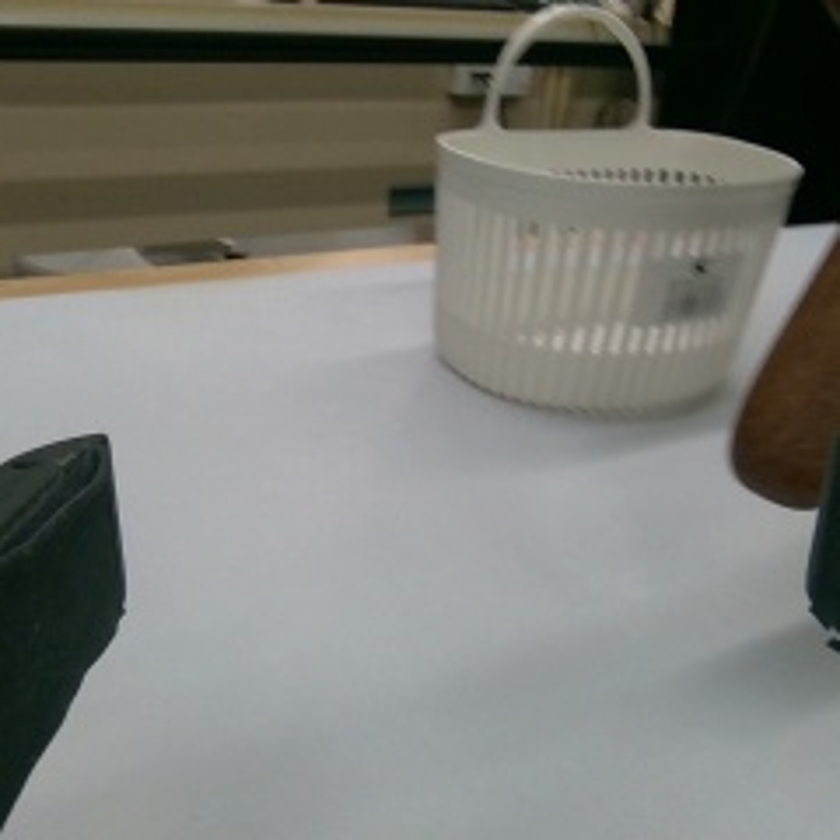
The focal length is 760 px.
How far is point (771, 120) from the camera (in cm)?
130.1
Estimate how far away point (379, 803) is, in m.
0.170
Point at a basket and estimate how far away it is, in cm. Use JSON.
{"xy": [610, 225], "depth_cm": 28.6}
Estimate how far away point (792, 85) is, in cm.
125.1
